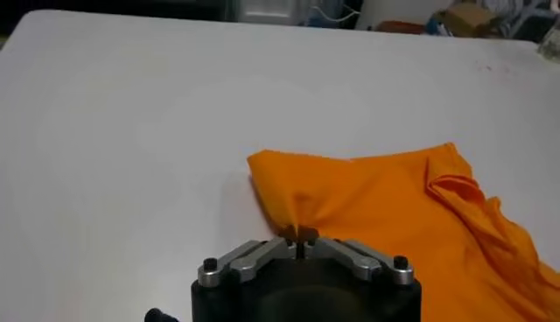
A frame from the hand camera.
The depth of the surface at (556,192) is 0.372m.
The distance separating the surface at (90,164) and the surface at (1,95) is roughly 0.152m.
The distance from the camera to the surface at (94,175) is 0.269m.
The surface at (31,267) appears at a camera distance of 0.208m.
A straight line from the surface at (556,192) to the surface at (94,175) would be 0.544m long.
